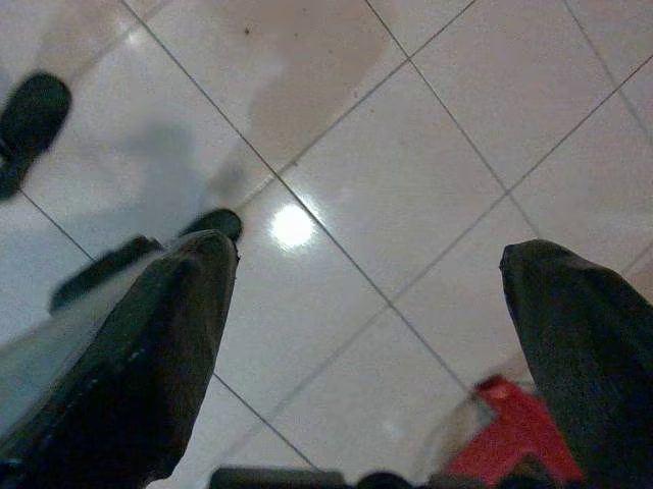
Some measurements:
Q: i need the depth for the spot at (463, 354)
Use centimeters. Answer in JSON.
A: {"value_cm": 74.0}
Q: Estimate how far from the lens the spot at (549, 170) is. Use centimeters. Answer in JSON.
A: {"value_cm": 72.8}
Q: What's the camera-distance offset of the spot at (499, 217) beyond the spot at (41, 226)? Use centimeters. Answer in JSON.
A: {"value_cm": 12.6}
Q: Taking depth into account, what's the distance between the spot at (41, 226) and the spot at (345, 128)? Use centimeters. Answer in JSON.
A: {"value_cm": 46.8}
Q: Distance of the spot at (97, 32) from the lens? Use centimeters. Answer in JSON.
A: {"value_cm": 55.8}
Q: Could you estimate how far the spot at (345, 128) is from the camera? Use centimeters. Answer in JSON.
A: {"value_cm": 64.2}
